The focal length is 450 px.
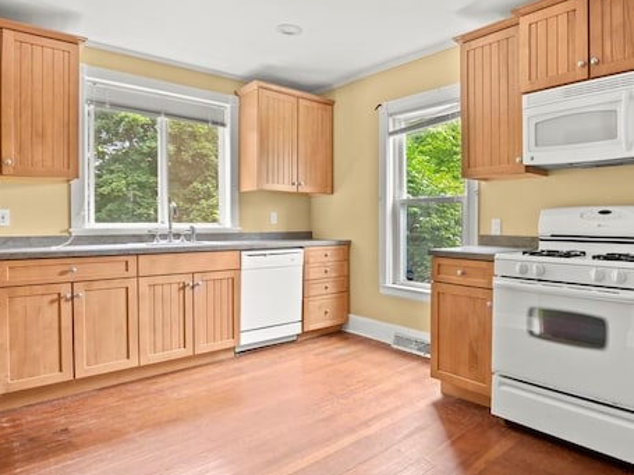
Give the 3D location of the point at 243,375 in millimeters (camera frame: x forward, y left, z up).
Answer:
(3272, 510, -970)

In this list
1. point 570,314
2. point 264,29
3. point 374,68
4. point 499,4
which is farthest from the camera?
point 374,68

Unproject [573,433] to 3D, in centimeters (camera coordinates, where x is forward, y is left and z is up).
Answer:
(207, -122, -93)

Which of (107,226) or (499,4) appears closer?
(499,4)

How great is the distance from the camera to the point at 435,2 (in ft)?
8.79

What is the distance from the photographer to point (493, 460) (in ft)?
6.80

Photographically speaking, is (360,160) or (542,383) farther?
(360,160)

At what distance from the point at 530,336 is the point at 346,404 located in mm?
1139

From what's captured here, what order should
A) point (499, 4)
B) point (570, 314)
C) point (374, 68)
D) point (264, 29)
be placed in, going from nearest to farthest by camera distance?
1. point (570, 314)
2. point (499, 4)
3. point (264, 29)
4. point (374, 68)

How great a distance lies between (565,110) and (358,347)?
8.06 feet

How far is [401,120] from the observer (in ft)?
12.6

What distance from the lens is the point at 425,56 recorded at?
3530 millimetres

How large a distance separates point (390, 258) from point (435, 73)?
163cm

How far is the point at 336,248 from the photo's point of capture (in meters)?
4.29

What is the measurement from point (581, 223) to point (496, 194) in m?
0.66

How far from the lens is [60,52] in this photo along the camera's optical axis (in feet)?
10.1

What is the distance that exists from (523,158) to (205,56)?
2.67 meters

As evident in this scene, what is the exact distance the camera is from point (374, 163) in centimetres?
407

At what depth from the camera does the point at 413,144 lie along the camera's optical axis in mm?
3822

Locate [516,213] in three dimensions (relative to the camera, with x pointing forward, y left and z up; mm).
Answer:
(2959, -1379, 165)

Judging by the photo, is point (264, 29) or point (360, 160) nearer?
point (264, 29)

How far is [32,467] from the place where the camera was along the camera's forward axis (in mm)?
2194

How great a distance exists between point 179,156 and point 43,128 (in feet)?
3.68
